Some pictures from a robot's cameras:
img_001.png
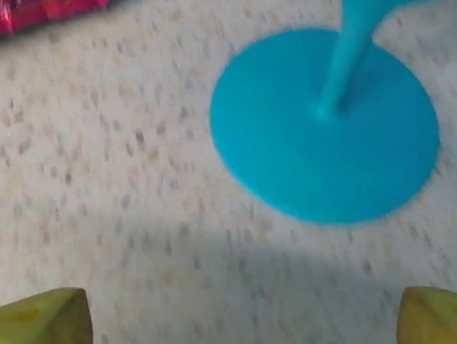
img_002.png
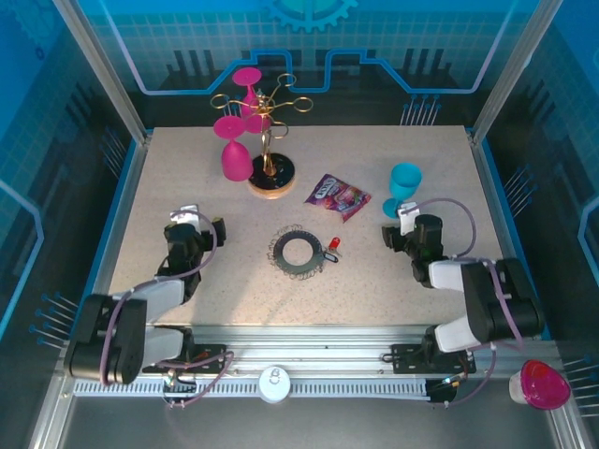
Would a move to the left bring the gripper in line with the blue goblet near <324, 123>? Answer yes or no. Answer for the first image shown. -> No.
